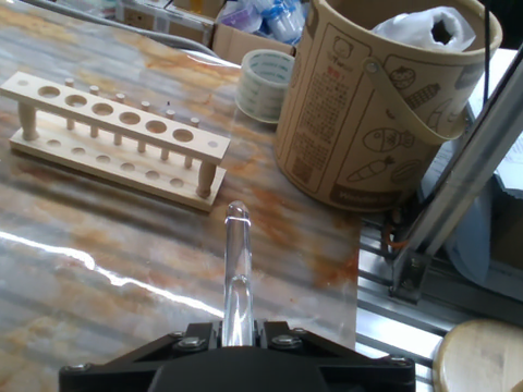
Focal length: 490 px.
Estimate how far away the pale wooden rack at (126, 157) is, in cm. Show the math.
Actual size: about 23.3 cm
Edge pixels: (19, 106), (224, 172)
Size in pixels = sqrt((224 - 19)^2 + (172 - 106)^2) = 215 px
Depth = focal length * actual size / size in pixels = 490 * 23.3 / 215 = 53.1 cm
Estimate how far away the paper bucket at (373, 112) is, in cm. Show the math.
Actual size: about 19.3 cm
Edge pixels: (293, 74), (464, 118)
Size in pixels = sqrt((464 - 293)^2 + (118 - 74)^2) = 177 px
Depth = focal length * actual size / size in pixels = 490 * 19.3 / 177 = 53.4 cm
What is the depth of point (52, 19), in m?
0.772
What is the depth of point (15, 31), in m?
0.726
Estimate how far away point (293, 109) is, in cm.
57.3
